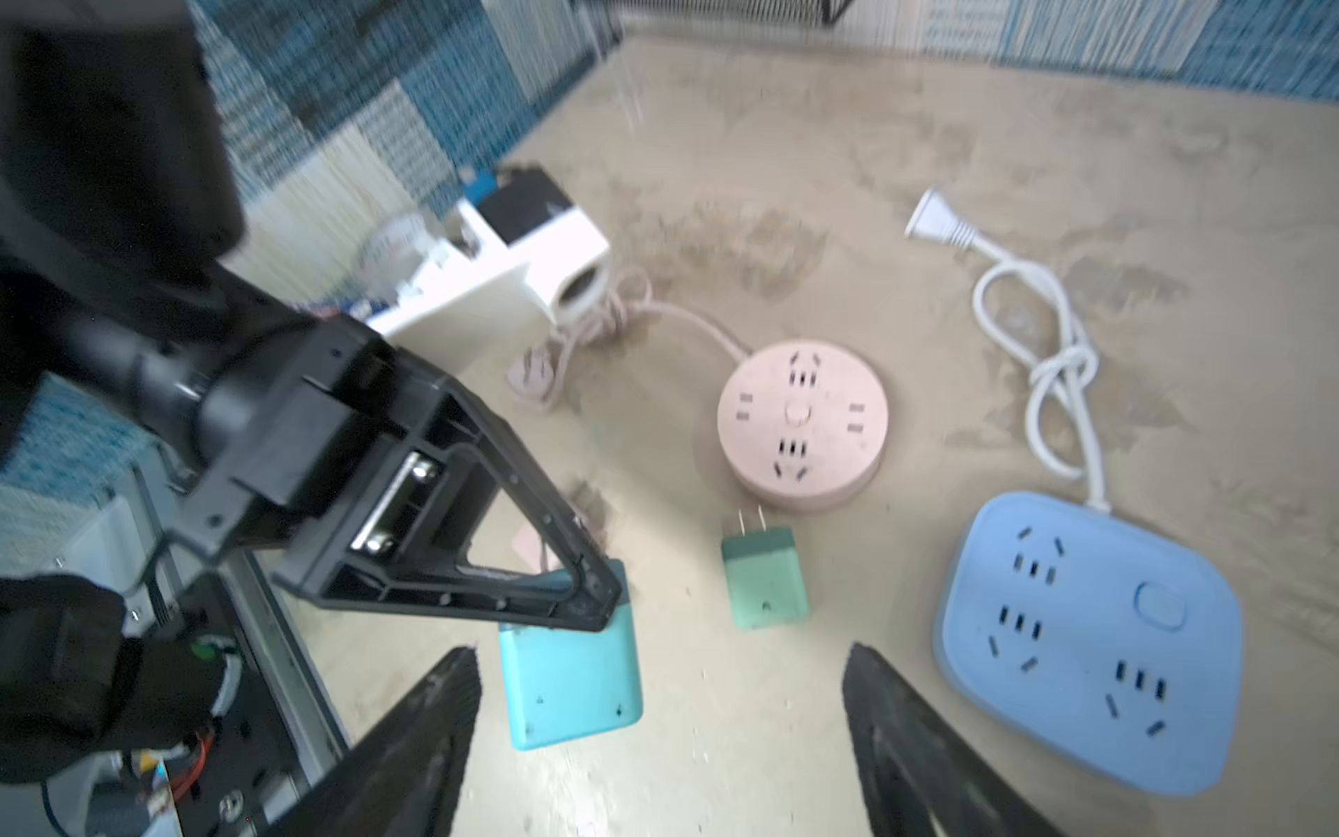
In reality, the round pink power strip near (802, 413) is 9.8 centimeters wide.
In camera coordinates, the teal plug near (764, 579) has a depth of 25.1 centimeters.
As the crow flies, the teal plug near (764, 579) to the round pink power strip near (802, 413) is 9.4 centimeters.
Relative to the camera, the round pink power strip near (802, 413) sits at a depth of 28.4 centimeters.
